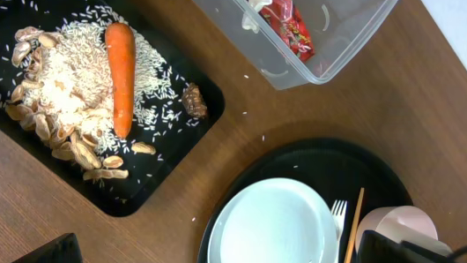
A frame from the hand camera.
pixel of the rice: (63, 75)
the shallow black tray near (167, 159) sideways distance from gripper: 67 mm left
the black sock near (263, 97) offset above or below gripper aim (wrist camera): not in this picture
